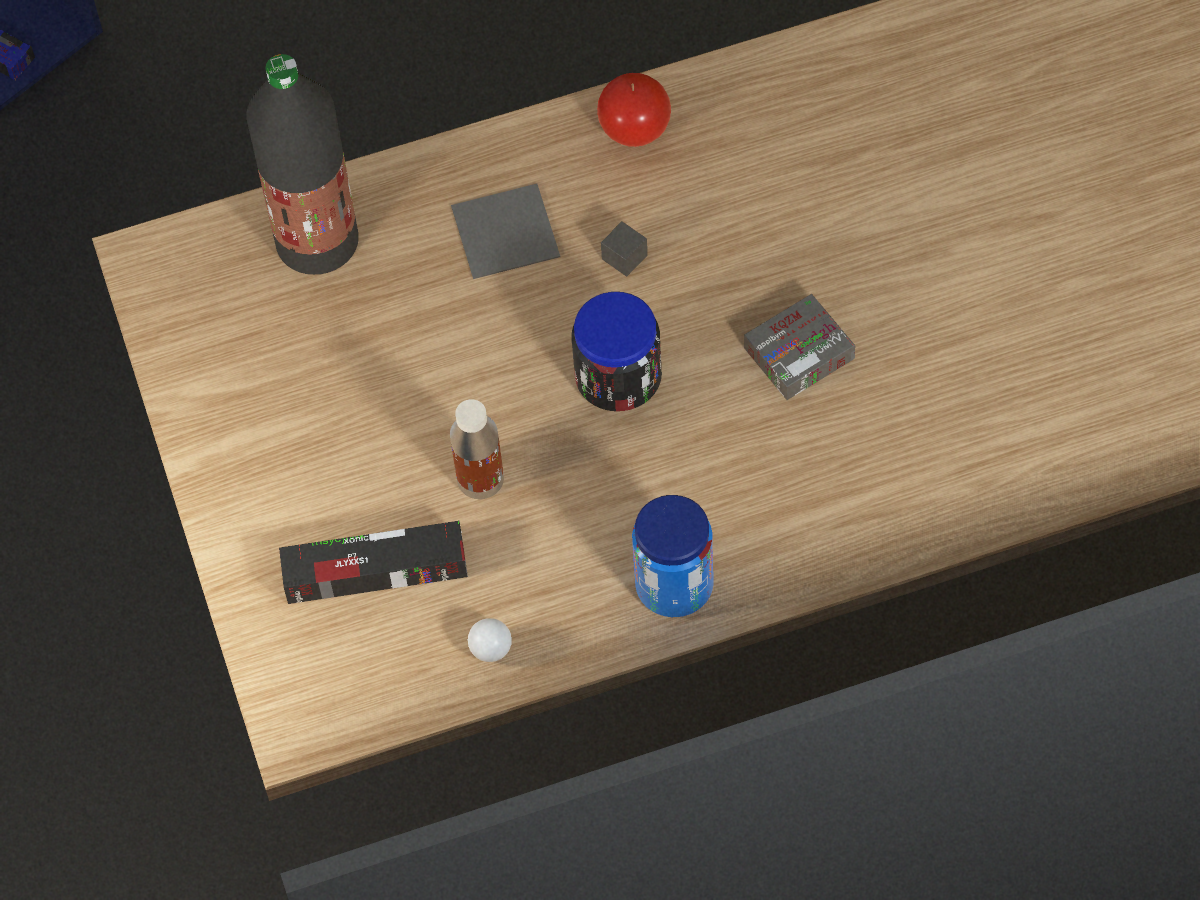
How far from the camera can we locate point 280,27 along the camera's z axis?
4623 millimetres

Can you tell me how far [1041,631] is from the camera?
3119mm

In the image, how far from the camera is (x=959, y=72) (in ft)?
12.01

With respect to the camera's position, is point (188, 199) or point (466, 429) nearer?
point (466, 429)

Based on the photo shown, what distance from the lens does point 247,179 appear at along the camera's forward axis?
14.783ft

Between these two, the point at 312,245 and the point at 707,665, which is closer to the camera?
the point at 312,245

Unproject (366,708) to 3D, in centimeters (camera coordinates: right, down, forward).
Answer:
(-22.7, 25.1, 332.6)

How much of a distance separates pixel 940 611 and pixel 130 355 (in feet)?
3.73

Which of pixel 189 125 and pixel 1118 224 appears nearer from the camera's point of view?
pixel 1118 224

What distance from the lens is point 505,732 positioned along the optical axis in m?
4.11

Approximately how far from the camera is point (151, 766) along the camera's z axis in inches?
161.48

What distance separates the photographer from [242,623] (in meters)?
3.38

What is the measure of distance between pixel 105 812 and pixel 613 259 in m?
1.02

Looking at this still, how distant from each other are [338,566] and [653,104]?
610 mm

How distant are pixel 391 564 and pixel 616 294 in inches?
13.93

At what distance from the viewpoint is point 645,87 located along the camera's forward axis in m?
3.58

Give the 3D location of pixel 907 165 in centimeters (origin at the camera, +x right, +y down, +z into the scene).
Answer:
(32.4, -30.0, 360.6)

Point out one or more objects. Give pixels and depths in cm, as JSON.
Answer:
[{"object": "cube", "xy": [624, 248], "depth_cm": 353.0}, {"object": "jar", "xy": [616, 351], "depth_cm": 339.2}]
